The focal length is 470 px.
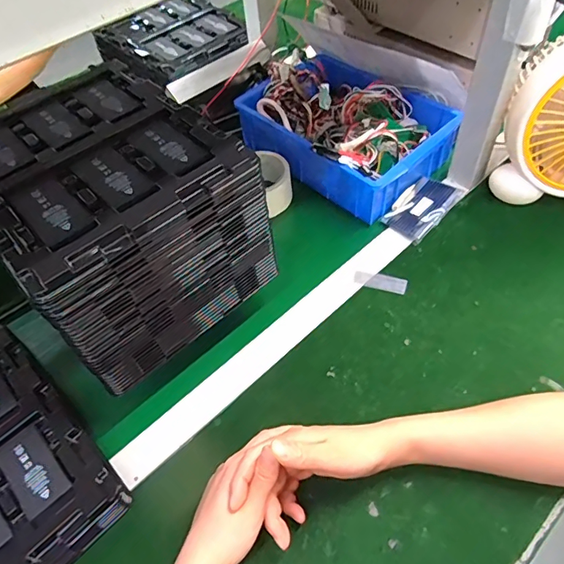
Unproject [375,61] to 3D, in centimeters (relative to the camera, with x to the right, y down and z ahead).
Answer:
(15.4, -36.3, 75.6)

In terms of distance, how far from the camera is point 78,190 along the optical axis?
414 mm

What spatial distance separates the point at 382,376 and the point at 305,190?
0.325 m

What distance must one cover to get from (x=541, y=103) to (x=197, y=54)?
593mm

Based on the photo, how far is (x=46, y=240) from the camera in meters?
0.377

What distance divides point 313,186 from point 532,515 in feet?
1.627

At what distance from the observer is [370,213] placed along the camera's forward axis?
650mm

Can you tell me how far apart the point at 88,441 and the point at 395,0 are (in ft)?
2.476

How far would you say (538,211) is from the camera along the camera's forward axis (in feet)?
2.084

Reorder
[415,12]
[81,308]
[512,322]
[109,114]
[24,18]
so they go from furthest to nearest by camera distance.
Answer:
[415,12] > [512,322] > [109,114] > [81,308] > [24,18]

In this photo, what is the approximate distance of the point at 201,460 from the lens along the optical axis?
494 millimetres

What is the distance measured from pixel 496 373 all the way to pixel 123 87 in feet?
1.699

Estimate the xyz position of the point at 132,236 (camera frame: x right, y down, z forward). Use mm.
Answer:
(-119, -36, 375)

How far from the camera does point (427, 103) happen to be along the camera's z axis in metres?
0.687

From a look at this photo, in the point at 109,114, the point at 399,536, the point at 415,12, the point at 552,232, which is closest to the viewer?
the point at 399,536

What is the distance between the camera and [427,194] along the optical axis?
67.3 centimetres

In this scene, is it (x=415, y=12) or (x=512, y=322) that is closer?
(x=512, y=322)

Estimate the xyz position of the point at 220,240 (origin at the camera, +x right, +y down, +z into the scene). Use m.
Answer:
(-0.059, -0.040, 0.446)

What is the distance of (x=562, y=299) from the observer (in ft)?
1.820

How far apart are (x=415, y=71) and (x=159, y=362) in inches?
22.50

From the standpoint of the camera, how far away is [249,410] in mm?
510

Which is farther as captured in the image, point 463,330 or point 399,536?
point 463,330

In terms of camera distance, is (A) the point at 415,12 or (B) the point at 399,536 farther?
(A) the point at 415,12
